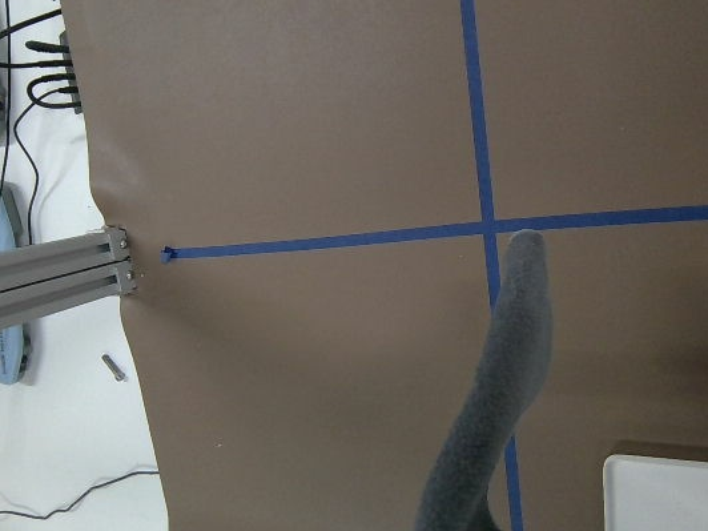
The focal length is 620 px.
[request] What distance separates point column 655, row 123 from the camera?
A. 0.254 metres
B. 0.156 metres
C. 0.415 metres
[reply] C.
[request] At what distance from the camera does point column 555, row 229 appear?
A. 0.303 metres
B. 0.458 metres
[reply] B.
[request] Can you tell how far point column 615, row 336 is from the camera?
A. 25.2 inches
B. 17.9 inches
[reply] B.
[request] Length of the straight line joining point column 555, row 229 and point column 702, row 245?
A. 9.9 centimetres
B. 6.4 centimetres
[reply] A.
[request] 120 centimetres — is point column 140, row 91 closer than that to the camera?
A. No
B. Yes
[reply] B.
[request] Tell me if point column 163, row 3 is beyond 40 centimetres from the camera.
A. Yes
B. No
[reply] A.
